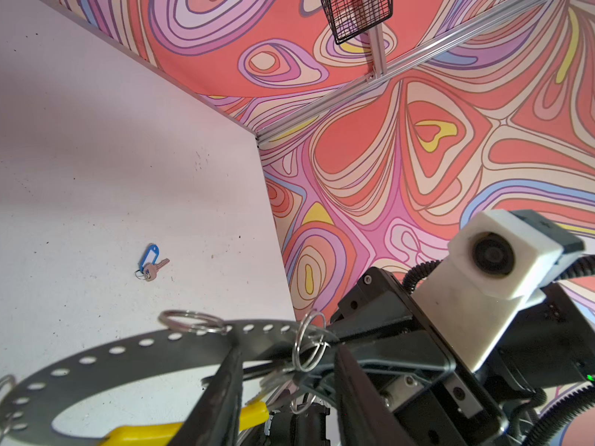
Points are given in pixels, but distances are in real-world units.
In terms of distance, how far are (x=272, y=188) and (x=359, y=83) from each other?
0.434m

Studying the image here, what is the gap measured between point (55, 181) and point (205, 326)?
0.377m

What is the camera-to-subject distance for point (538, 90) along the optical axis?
638 millimetres

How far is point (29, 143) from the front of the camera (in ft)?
0.978

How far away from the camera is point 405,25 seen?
64.4 centimetres

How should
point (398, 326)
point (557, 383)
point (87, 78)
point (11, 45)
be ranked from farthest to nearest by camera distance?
point (87, 78), point (11, 45), point (557, 383), point (398, 326)

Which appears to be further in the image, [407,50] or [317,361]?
[407,50]

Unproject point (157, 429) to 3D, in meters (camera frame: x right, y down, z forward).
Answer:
(-0.062, 0.085, 0.109)

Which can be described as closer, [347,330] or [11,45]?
[347,330]

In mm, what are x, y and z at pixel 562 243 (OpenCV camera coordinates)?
(117, 8, 115)

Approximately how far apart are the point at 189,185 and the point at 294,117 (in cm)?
49.7

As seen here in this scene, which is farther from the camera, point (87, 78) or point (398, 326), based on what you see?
point (87, 78)

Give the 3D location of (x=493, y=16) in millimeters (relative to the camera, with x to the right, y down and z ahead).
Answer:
(519, -513, 673)

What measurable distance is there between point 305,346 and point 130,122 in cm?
49.7

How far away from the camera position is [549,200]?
617mm

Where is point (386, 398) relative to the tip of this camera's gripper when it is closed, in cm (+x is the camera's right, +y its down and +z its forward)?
(5.4, 4.3, 4.9)

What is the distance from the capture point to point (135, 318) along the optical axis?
36.1 cm

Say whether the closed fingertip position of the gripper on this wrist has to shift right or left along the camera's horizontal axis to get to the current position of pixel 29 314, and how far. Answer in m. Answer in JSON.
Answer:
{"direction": "left", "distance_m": 0.288}

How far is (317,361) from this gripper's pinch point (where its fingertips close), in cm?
2.2

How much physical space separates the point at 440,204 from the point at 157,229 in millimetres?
703

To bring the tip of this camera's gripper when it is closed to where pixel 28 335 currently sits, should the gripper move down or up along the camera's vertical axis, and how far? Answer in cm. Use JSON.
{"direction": "down", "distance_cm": 6.3}

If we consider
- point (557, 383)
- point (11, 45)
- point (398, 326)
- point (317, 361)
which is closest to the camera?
point (317, 361)

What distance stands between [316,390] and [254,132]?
894 millimetres

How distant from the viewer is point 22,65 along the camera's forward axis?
0.312 m

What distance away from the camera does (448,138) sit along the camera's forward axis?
0.708 metres

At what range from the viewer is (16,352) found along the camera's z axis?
248 mm

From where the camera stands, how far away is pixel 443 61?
0.725 metres
